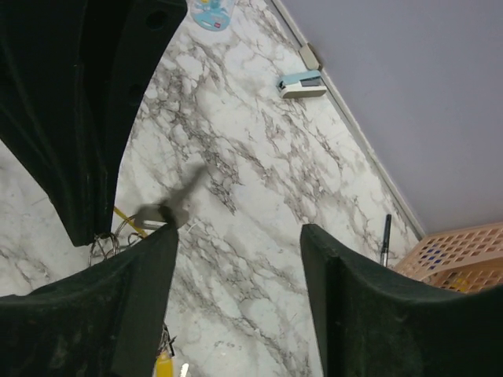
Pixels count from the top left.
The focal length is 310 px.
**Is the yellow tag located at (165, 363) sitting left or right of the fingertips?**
Pretty sure it's left.

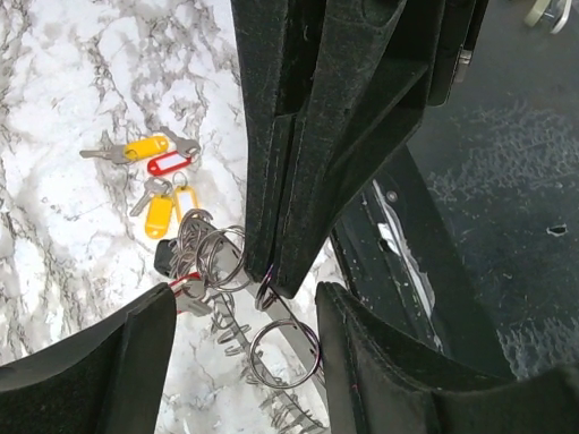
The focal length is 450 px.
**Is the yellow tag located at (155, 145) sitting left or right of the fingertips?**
Pretty sure it's left.

